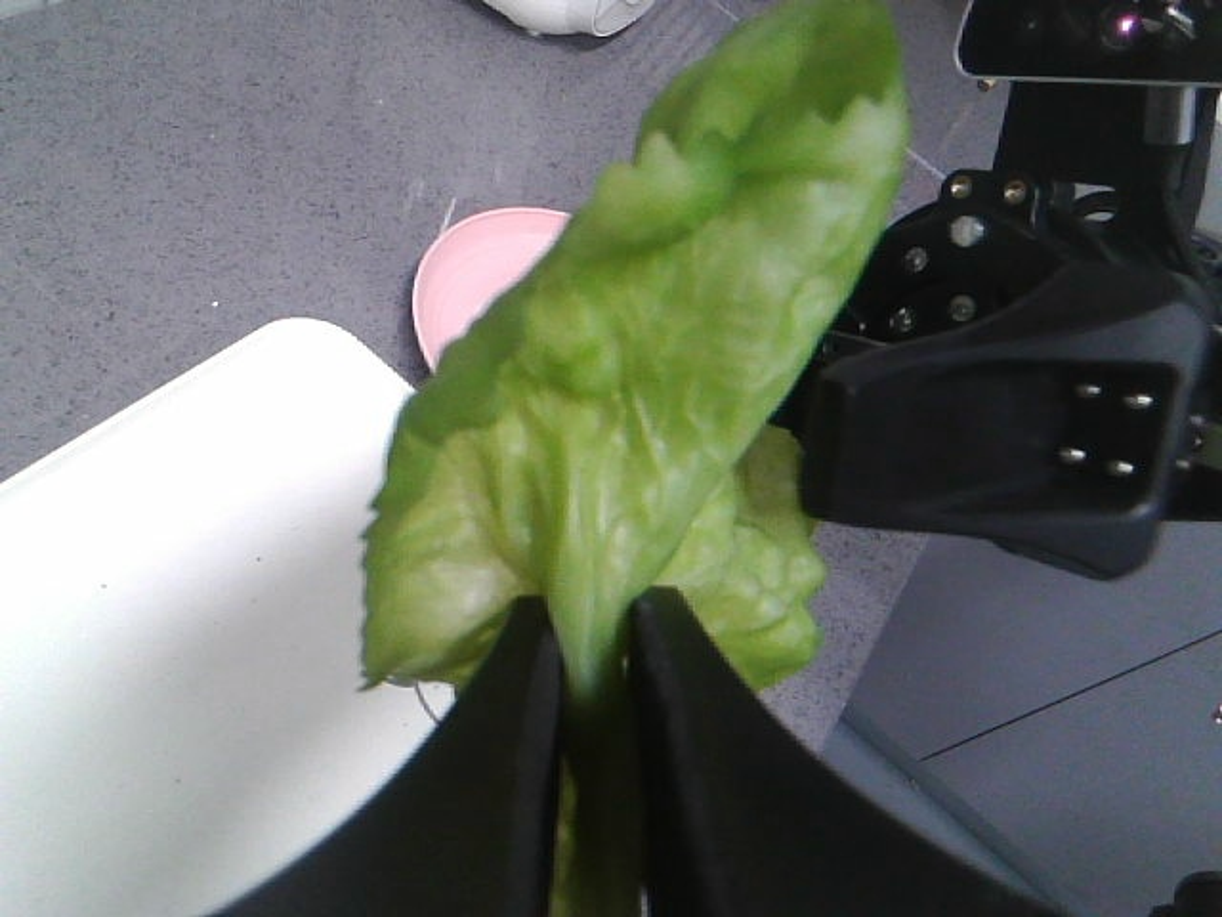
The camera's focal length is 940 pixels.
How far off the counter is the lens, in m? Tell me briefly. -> The camera is 0.426 m above the counter.
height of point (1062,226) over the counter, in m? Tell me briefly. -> Measured up from the counter, point (1062,226) is at 0.330 m.
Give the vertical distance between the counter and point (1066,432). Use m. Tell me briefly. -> Point (1066,432) is 0.331 m above the counter.
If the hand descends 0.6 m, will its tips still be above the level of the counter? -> no
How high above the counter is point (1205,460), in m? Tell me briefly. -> Measured up from the counter, point (1205,460) is at 0.332 m.
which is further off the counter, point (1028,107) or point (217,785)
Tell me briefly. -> The one that's higher is point (1028,107).
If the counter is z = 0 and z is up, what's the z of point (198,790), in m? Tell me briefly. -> Relative to the counter, the height of point (198,790) is 0.000 m.
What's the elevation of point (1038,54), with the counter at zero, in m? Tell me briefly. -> Relative to the counter, the height of point (1038,54) is 0.346 m.
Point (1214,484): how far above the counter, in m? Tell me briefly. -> Relative to the counter, the height of point (1214,484) is 0.329 m.
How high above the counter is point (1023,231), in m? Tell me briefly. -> Relative to the counter, the height of point (1023,231) is 0.330 m.
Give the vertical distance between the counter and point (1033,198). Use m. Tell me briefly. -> Relative to the counter, the height of point (1033,198) is 0.334 m.
